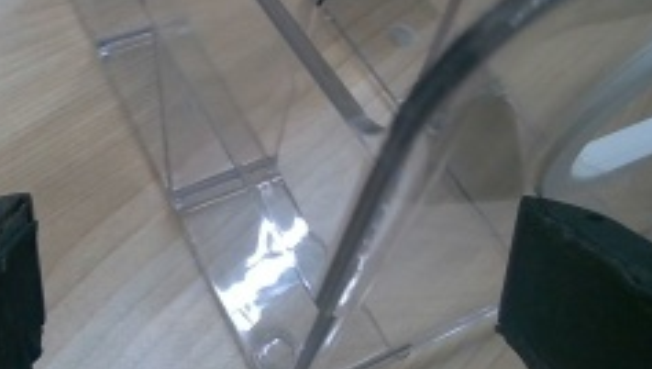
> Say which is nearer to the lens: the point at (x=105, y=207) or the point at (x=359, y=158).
The point at (x=105, y=207).
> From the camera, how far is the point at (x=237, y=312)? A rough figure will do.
18 centimeters.
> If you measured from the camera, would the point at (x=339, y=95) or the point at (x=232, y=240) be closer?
The point at (x=232, y=240).
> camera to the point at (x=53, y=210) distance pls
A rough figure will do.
19 centimeters.
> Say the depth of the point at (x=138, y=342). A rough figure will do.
17 centimeters.
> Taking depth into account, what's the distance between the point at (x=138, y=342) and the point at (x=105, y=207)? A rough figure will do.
5 centimeters.
